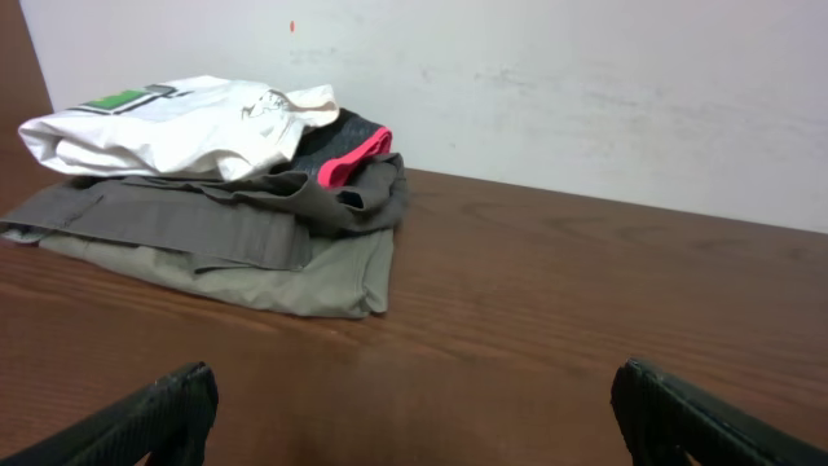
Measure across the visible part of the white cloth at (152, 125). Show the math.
Actual size ≈ 22.0 cm
Edges: (26, 122), (304, 130)
Apparent size = √((304 − 26)² + (130 − 122)²) = 278 px
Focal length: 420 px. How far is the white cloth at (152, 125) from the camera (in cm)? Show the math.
Distance = focal length × actual size / apparent size = 420 × 22.0 / 278 = 33.2 cm
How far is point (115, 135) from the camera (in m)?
0.335
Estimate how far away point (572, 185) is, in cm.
62.5
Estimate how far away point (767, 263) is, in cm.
51.8
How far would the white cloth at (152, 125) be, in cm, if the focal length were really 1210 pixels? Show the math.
Distance = focal length × actual size / apparent size = 1210 × 22.0 / 278 = 95.8 cm
